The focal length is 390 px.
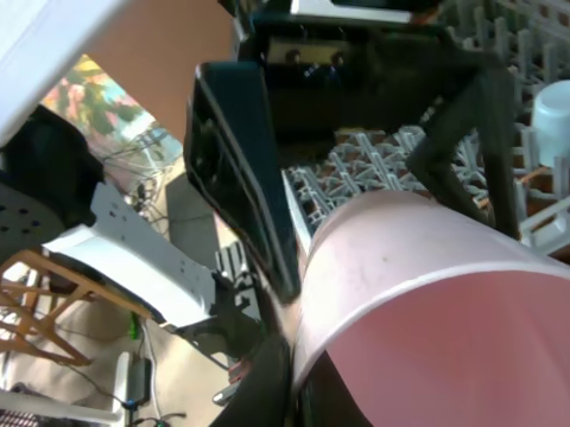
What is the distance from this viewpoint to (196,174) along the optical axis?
0.157 m

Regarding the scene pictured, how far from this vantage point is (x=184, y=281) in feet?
1.404

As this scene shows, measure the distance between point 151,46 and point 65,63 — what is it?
774 millimetres

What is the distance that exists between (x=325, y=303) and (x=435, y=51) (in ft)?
0.416

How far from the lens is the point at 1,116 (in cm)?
23.9

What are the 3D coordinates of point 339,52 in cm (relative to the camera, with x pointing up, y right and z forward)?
(6.4, 2.2, 15.3)

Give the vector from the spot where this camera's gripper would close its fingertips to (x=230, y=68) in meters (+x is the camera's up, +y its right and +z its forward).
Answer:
(0.083, -0.020, 0.033)

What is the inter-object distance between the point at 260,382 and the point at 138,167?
2.862 metres

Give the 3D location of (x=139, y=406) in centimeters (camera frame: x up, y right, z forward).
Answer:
(-86.5, -65.1, 173.0)

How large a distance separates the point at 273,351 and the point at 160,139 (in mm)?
2791

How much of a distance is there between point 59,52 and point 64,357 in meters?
2.364

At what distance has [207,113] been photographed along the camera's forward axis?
131mm

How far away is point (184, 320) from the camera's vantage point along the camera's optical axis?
0.456 metres

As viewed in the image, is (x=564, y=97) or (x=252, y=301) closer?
(x=564, y=97)

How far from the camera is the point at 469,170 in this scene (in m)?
0.548

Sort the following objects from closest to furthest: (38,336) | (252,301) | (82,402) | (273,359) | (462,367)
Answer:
(273,359)
(462,367)
(252,301)
(82,402)
(38,336)

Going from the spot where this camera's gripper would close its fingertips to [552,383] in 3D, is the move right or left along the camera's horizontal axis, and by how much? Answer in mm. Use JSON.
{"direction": "right", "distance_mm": 65}

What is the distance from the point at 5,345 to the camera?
6.607 ft

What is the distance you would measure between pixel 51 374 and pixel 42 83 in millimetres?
2483

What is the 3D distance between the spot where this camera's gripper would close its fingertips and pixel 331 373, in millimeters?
25

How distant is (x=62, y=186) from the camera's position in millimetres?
307

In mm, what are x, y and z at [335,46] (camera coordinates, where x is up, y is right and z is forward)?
(66, 20, 151)

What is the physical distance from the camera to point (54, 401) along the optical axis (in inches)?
63.81

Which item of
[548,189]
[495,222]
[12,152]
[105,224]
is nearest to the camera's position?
[495,222]

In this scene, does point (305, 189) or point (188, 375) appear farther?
point (188, 375)

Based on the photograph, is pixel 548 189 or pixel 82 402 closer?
pixel 548 189

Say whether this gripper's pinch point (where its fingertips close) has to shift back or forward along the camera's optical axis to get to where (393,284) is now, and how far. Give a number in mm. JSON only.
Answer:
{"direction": "back", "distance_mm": 19}
